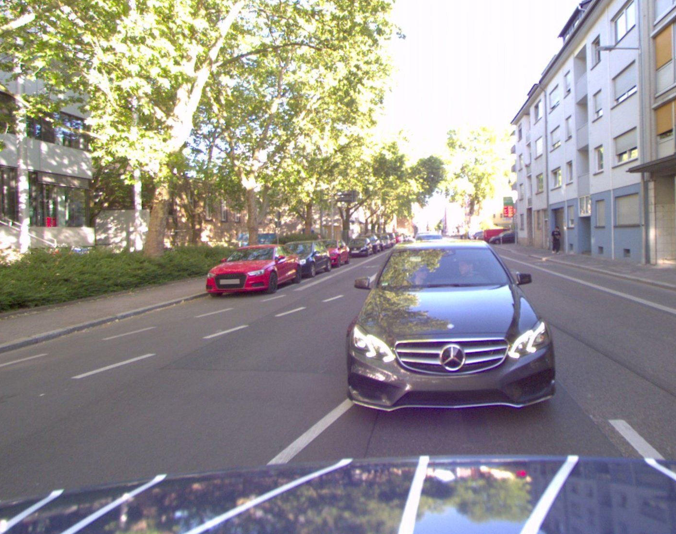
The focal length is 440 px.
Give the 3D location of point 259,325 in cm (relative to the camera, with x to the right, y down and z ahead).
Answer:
(-138, 110, 915)

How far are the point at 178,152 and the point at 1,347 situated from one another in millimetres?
9402

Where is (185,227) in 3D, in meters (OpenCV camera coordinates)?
(-14.10, -4.00, 46.66)

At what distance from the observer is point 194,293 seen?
1473cm

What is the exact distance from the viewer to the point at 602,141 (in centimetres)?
1928

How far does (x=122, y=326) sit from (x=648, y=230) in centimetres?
1751

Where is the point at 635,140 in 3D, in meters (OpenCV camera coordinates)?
(12.57, -5.32, 16.08)

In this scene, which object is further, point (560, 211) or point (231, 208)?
point (231, 208)

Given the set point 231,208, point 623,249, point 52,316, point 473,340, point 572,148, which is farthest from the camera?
point 231,208

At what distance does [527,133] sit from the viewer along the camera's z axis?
36.4 m

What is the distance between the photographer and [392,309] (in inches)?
176

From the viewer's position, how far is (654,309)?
8174 millimetres

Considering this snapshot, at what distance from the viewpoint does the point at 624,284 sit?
1215cm

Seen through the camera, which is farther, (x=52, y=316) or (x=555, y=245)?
(x=555, y=245)

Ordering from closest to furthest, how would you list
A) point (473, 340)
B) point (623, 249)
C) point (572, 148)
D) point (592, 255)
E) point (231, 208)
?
1. point (473, 340)
2. point (623, 249)
3. point (592, 255)
4. point (572, 148)
5. point (231, 208)

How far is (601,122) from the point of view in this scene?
63.2 ft

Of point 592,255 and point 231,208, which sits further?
point 231,208

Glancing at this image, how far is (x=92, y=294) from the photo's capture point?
12.8 m

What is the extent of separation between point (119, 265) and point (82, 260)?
124cm

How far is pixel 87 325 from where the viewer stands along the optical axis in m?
10.3

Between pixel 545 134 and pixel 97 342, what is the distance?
30.8m

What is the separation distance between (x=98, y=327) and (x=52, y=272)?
4084 mm

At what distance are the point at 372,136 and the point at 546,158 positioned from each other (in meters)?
13.0
